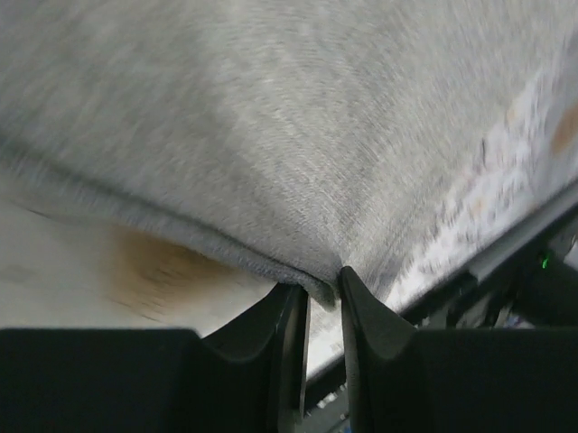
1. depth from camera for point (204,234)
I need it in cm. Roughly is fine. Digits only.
12
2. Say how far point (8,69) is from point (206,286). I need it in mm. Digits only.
78
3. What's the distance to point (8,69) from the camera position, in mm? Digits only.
74
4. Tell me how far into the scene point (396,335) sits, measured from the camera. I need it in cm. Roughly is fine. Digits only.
8
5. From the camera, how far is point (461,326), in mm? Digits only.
273
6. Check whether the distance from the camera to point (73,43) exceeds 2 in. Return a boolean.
true
